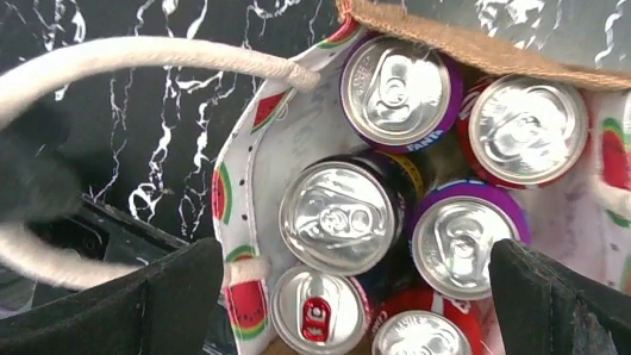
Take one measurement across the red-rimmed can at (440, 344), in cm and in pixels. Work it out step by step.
Physical size ~ 5.9 cm
Endpoints: (373, 344), (481, 344)
Size in the image = 481 - 373 = 108 px
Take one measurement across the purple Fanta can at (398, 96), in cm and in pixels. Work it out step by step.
Physical size ~ 6.0 cm
Endpoints: (341, 79), (456, 114)
Size in the image = sqrt((456 - 341)**2 + (114 - 79)**2) = 120 px
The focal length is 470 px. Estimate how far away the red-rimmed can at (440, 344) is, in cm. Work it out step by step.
Depth = focal length * physical size / size in the image = 470 * 5.9 / 108 = 25.7 cm
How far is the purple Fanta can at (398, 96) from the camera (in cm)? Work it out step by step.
Depth = focal length * physical size / size in the image = 470 * 6.0 / 120 = 23.5 cm
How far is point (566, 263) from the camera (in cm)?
27.0
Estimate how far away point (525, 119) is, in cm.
21.9
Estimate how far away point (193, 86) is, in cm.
37.4
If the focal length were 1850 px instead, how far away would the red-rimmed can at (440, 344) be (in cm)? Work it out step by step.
Depth = focal length * physical size / size in the image = 1850 * 5.9 / 108 = 101.1 cm
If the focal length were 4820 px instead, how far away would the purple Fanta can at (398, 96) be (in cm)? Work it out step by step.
Depth = focal length * physical size / size in the image = 4820 * 6.0 / 120 = 241.0 cm
